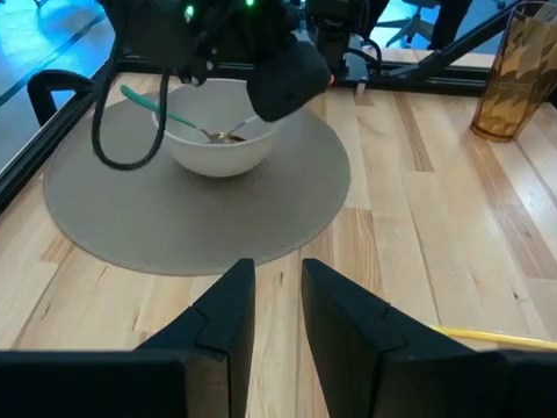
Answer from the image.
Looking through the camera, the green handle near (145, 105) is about 42 centimetres away.
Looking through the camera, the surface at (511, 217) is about 44 centimetres away.
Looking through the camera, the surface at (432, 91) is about 64 centimetres away.
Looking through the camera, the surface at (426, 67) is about 62 centimetres away.
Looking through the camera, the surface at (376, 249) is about 39 centimetres away.
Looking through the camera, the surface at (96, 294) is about 32 centimetres away.
